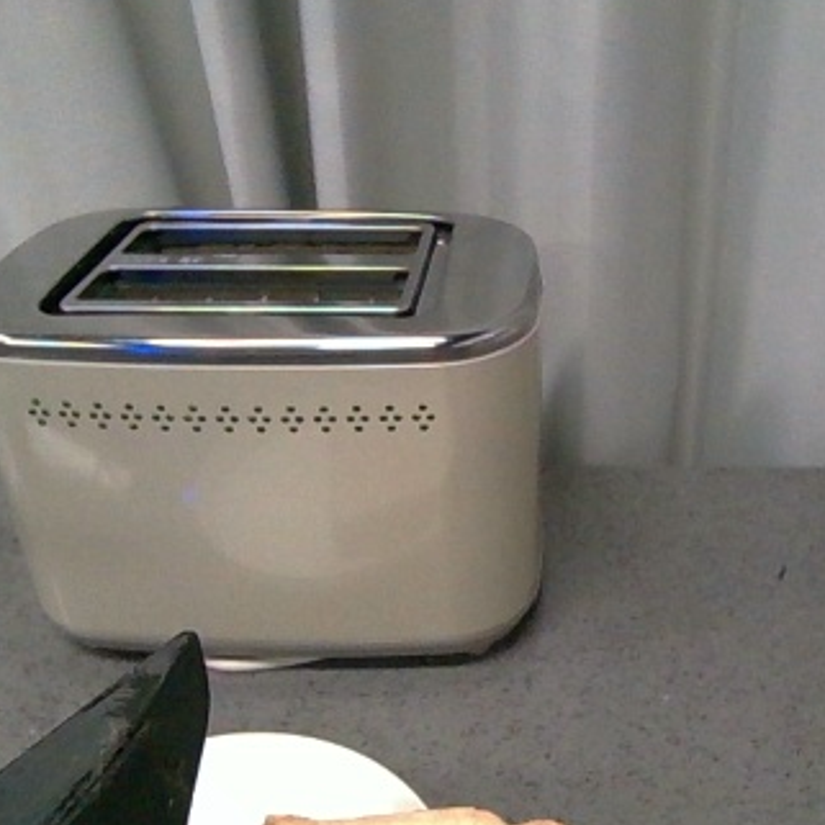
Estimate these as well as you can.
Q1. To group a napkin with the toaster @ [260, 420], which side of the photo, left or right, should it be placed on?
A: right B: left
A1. B

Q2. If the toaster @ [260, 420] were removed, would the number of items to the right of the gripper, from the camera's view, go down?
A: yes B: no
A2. B

